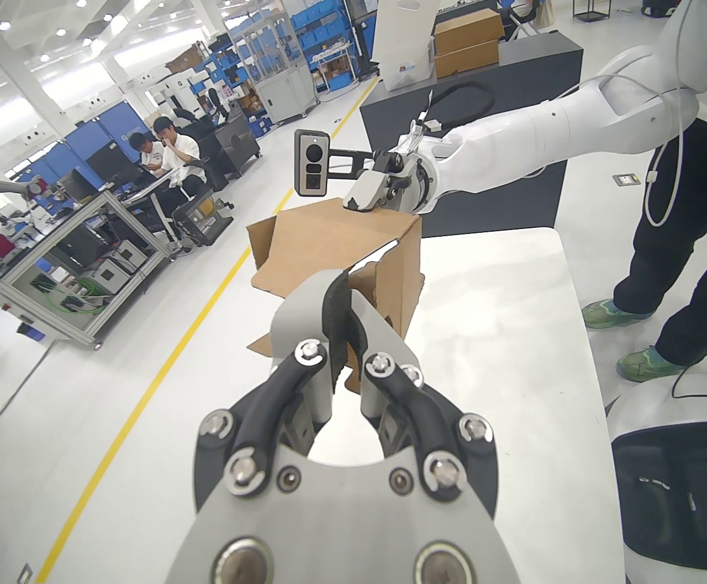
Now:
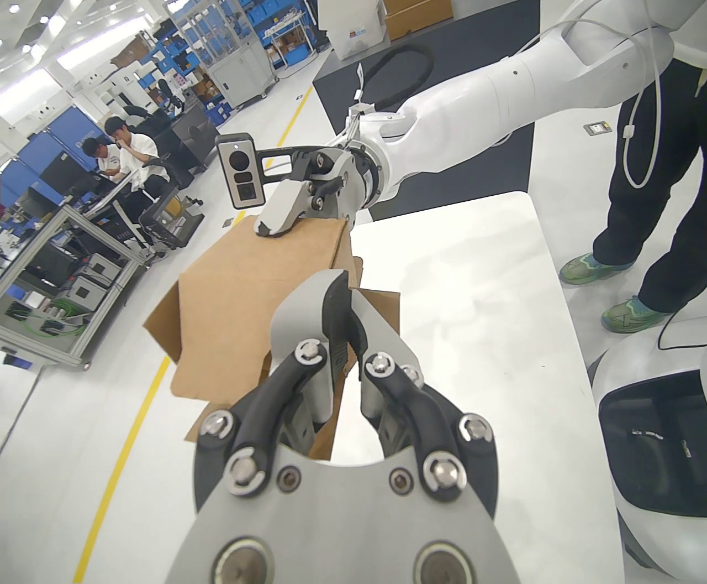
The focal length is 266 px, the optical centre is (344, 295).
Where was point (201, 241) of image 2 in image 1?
[228, 241]
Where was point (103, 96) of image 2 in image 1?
[155, 96]
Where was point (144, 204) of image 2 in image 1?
[180, 200]
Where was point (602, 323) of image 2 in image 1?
[617, 370]
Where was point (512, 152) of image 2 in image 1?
[542, 191]
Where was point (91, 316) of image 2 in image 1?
[112, 299]
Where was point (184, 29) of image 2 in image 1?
[239, 44]
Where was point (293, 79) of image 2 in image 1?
[333, 103]
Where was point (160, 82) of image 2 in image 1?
[210, 90]
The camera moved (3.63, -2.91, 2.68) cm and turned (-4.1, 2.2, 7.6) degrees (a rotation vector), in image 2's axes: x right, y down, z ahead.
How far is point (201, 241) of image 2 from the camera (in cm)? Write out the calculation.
Same point in image 1: (228, 241)
Lens distortion: small
With the camera's turn undone = (228, 241) rotated by (4.1, -2.2, -7.6) degrees = (206, 237)
Shift in x = 206 - 201 = 5 px, too small to triangulate
Estimated depth: about 260.4 cm
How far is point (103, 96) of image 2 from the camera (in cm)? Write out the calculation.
Same point in image 1: (155, 96)
Lens distortion: too large to triangulate
Estimated depth: about 306.4 cm
